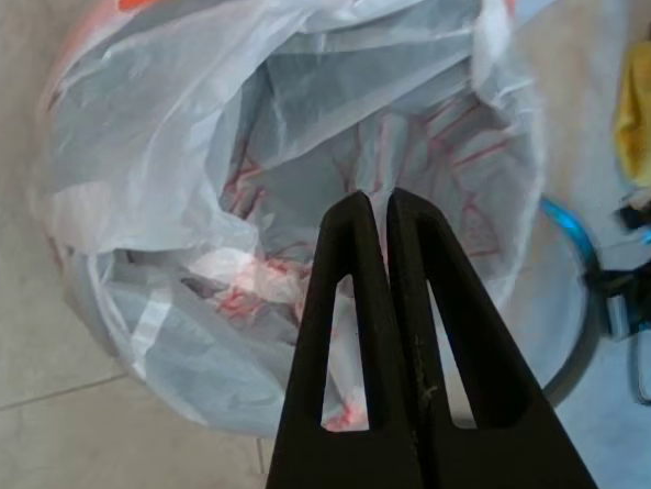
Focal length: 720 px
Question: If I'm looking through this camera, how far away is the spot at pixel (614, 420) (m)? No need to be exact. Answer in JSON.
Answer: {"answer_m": 0.87}

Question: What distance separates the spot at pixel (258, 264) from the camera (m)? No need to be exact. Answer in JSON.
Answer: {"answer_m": 0.43}

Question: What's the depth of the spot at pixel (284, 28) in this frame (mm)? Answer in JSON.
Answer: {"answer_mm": 307}

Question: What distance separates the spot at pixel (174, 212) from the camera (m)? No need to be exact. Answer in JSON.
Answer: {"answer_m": 0.29}

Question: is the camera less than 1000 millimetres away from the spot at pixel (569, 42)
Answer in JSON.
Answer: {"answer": true}

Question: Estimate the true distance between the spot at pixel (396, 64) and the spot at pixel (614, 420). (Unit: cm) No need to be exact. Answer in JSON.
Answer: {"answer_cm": 66}

